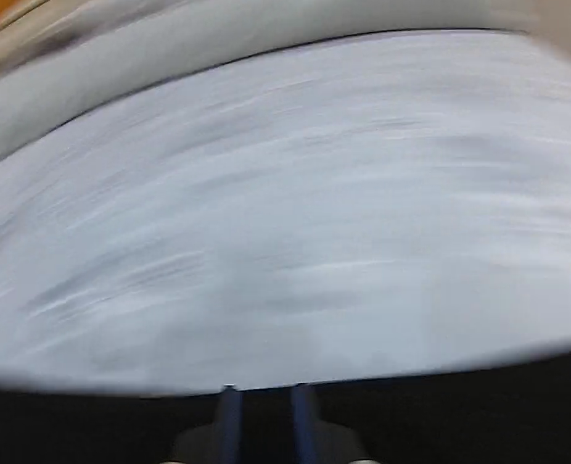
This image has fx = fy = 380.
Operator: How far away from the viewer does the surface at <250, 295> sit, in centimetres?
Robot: 24.3 centimetres
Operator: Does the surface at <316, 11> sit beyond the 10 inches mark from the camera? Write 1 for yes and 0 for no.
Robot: 1
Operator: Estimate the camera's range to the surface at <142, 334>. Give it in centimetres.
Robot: 23.7 centimetres
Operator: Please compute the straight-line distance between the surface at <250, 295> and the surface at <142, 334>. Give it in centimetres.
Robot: 7.8 centimetres
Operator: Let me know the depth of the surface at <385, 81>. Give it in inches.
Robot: 18.5 inches
